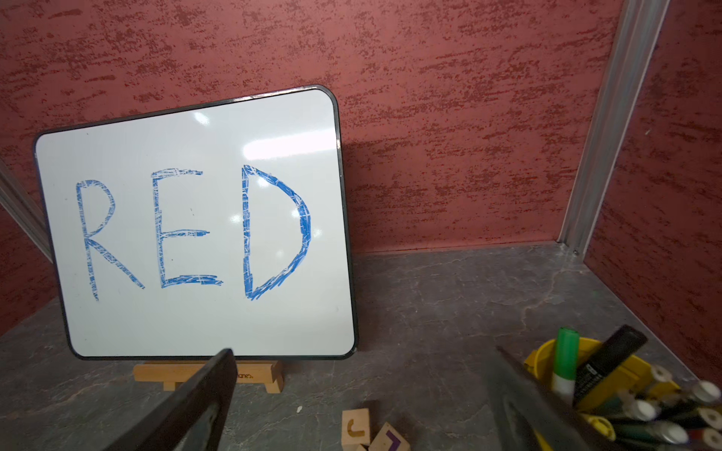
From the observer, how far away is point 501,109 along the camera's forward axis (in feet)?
1.366

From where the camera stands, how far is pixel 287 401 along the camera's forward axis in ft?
1.054

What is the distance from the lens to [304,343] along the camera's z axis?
1.009 ft

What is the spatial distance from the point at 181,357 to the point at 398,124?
454 millimetres

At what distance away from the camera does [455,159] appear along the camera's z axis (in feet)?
1.506

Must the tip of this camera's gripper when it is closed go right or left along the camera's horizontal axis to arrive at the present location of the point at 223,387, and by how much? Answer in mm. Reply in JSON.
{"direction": "left", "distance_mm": 47}

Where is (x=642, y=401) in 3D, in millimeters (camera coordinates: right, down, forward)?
(138, 82, 122)

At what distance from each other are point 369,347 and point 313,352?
9.5 centimetres

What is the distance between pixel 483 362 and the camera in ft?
1.067

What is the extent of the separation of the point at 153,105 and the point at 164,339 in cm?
37.7

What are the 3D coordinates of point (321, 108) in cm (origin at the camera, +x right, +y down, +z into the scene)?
(-3.9, -11.5, 27.9)

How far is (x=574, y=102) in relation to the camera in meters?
0.404

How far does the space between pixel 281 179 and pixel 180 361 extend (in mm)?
262

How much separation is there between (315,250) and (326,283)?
3.9 centimetres

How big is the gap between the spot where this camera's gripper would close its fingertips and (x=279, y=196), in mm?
233

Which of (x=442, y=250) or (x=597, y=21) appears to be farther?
(x=442, y=250)

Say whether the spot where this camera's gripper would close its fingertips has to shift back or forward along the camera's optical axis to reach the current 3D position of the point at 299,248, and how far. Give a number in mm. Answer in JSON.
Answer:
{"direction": "forward", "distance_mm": 203}

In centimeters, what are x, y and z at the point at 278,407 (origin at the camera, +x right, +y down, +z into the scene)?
(-9.8, 21.8, 31.6)

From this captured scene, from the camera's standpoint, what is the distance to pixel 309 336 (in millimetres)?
306

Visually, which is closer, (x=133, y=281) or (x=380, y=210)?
(x=133, y=281)

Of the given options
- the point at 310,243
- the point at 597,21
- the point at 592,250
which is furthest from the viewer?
the point at 592,250

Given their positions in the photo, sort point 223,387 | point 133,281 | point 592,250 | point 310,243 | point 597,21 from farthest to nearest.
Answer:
point 592,250
point 597,21
point 133,281
point 310,243
point 223,387

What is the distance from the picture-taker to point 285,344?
1.021 feet

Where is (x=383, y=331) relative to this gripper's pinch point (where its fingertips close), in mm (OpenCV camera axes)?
(40, 106, 289)

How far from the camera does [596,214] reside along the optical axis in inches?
17.82

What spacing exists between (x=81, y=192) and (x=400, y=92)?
0.471 metres

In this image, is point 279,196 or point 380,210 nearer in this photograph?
point 279,196
